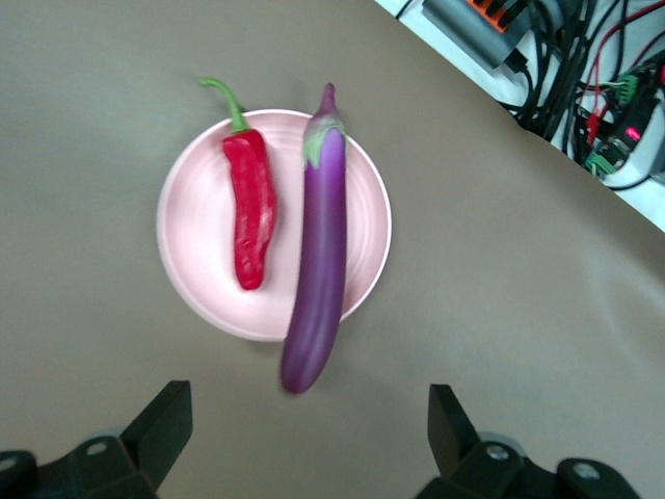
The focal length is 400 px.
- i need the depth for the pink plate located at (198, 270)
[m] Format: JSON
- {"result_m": 0.354}
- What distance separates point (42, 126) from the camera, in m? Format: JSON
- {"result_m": 0.343}
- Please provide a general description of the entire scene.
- A red chili pepper and a long purple eggplant lie on a pink plate, with the eggplant extending past the plate's lower edge. Two black gripper fingers are visible at the bottom of the photo. Cables and electronic components occupy a white area in the upper right corner.
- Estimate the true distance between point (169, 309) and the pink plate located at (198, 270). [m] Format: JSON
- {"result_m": 0.048}
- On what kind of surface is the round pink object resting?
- It is resting on a plain, smooth, greyish surface.
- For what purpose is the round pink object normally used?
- It is normally used for holding or serving food.
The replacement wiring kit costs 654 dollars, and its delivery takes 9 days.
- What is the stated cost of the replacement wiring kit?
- The stated cost of the replacement wiring kit is 654 dollars.
